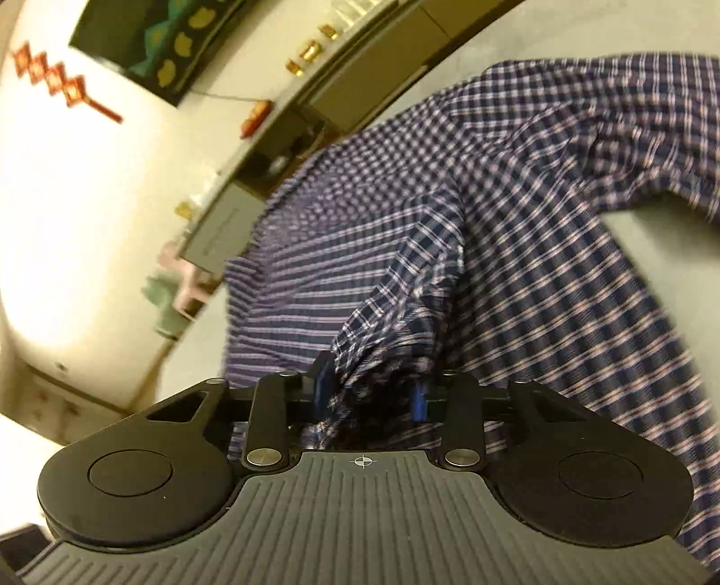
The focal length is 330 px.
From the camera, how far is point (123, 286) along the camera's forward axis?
2107 millimetres

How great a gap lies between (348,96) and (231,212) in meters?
0.750

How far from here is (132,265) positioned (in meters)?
1.977

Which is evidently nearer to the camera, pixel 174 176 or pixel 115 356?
pixel 174 176

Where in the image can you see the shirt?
(540, 225)

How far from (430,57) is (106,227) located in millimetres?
2131

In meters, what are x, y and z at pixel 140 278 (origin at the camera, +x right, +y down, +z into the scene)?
(-1.676, -0.095, 2.080)

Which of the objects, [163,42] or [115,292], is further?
[115,292]

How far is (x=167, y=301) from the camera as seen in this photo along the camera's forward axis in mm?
2123

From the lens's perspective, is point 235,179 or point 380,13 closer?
point 380,13

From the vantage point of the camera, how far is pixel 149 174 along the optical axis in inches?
60.15

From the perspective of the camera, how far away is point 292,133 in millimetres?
1413

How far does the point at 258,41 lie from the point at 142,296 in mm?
2026

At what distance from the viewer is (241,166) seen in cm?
137.0

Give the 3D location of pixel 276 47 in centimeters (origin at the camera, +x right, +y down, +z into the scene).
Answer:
(-40.4, -109.4, 117.7)

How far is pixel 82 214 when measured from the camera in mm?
1591

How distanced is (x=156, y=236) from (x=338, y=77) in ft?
5.055

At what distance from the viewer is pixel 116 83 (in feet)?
3.585
